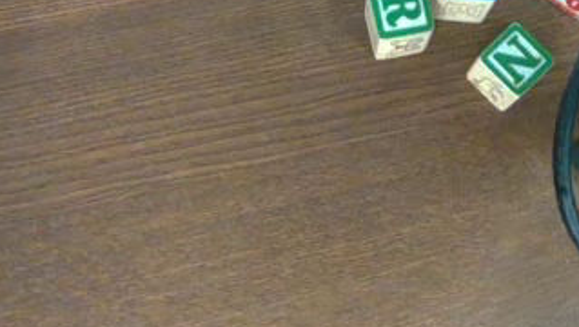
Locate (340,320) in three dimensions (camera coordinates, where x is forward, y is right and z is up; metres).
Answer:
(0.307, 0.027, -0.083)

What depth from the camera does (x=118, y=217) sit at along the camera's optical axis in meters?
0.327

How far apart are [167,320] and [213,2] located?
175mm

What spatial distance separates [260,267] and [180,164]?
0.231ft

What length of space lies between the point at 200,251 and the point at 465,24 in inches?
7.64

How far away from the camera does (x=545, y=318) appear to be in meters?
0.297

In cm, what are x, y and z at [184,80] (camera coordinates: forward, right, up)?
(33.7, -5.6, 4.5)

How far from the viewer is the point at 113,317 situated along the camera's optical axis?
0.318 meters

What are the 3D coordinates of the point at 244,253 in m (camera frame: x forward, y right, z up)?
(0.318, -0.023, -0.048)

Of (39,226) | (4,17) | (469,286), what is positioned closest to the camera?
(469,286)

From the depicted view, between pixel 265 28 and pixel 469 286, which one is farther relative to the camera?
pixel 265 28

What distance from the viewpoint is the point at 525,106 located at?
0.319 m

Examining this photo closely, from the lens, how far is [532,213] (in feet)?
1.010

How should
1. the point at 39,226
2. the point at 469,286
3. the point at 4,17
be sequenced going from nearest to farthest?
the point at 469,286 → the point at 39,226 → the point at 4,17

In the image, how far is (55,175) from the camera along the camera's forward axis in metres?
0.334

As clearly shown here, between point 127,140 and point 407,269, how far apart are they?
165mm

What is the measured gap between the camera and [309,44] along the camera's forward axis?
0.335 meters

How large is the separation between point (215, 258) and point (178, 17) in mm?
136

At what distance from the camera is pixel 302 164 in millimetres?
324

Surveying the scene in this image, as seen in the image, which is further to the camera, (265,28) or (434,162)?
(265,28)

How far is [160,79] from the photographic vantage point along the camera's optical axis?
339 mm

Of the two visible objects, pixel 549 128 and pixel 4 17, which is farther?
pixel 4 17

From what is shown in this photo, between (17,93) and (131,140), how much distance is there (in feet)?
0.221
